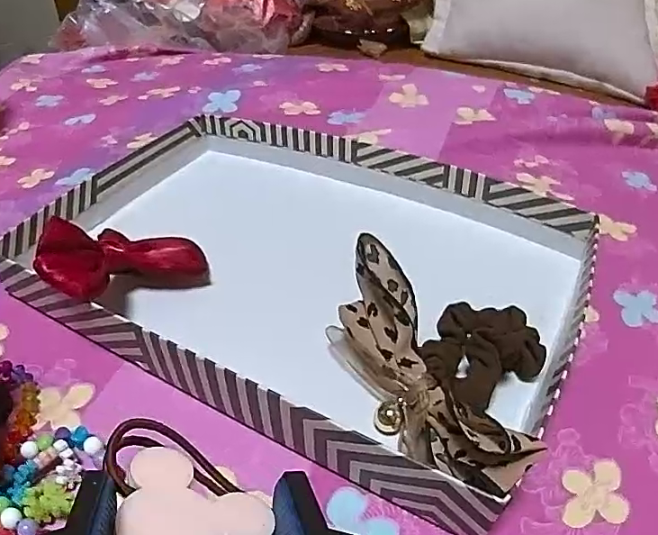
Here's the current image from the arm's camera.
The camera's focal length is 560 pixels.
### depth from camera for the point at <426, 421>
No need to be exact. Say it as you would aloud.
twenty-three centimetres

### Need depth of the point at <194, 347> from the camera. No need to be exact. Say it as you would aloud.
twenty-nine centimetres

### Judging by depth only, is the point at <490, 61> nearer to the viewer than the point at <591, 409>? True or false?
false

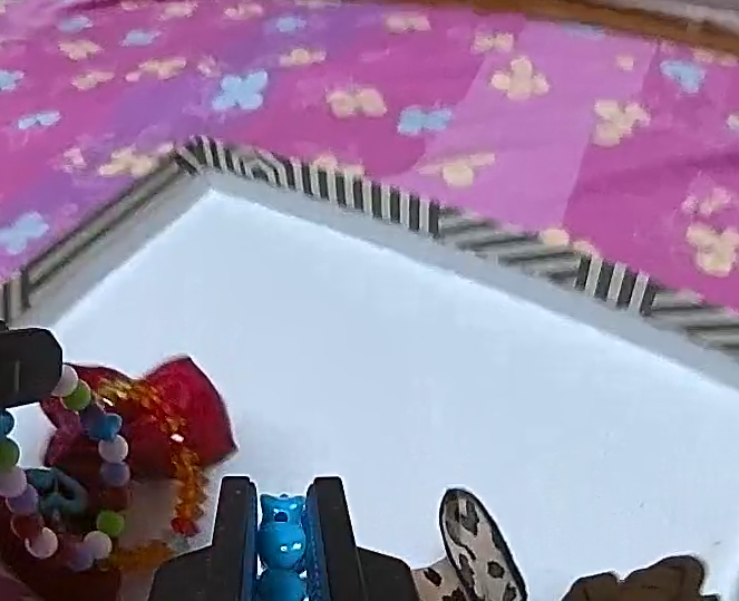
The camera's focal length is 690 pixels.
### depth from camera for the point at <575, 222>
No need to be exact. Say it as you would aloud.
thirty-five centimetres

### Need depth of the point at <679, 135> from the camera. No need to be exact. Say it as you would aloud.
thirty-eight centimetres

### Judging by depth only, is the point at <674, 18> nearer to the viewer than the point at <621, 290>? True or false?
false

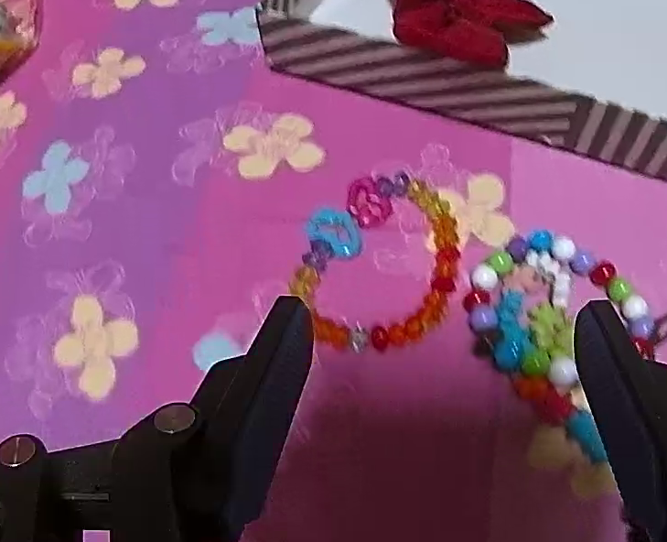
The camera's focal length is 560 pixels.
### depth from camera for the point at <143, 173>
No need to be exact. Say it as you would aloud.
twenty-four centimetres

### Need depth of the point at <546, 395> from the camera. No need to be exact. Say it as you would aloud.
eighteen centimetres

